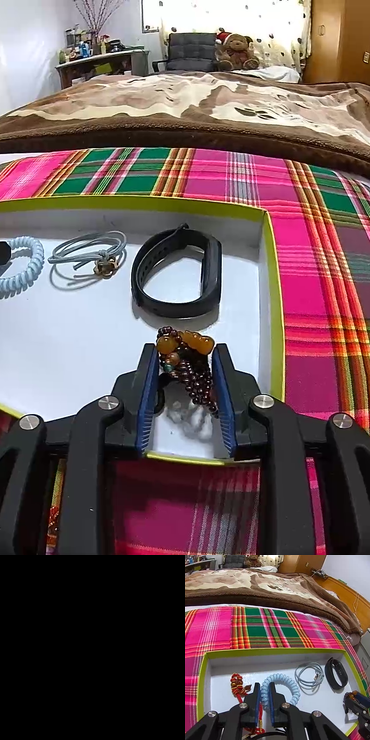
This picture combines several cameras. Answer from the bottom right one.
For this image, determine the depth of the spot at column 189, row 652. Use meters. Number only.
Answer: 0.121
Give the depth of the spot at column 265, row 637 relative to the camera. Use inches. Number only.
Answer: 7.6
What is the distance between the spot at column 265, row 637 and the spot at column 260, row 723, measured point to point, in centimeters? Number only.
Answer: 14.8
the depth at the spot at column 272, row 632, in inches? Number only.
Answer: 8.3
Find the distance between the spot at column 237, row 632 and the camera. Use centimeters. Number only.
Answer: 17.9
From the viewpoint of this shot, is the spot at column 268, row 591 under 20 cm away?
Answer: no
